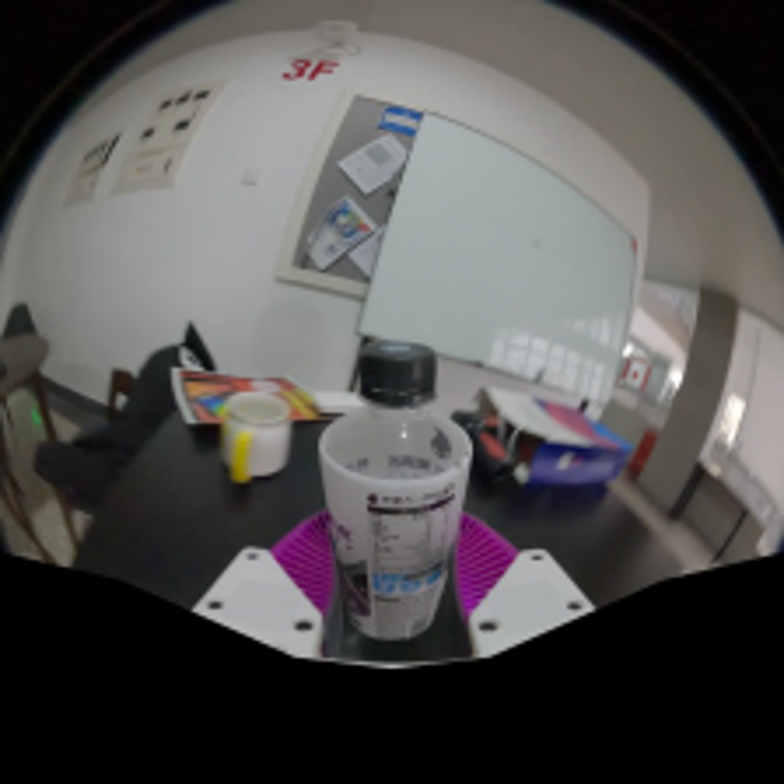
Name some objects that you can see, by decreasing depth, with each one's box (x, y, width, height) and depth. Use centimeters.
1. white paper sheet: [350, 228, 35, 52]; 122.6 cm
2. white paper sheet: [308, 196, 66, 74]; 116.2 cm
3. white paper sheet: [340, 133, 70, 63]; 107.2 cm
4. gray bulletin board: [276, 94, 140, 204]; 100.8 cm
5. whiteboard: [360, 116, 277, 283]; 92.7 cm
6. colorful magazine: [172, 368, 150, 56]; 48.7 cm
7. white mug: [220, 392, 70, 91]; 33.3 cm
8. bottle with black cap: [318, 340, 154, 300]; 9.8 cm

